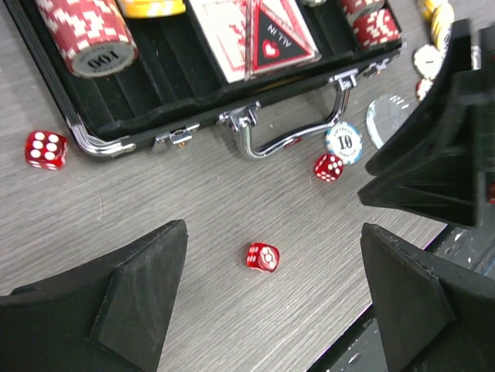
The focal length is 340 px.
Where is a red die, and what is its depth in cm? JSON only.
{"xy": [45, 143], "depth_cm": 18.2}
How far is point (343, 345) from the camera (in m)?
0.266
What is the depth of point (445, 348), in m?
0.074
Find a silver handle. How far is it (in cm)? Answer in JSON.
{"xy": [240, 118], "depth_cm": 22.5}
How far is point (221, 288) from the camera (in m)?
0.229
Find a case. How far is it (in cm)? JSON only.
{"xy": [175, 77], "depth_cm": 21.6}
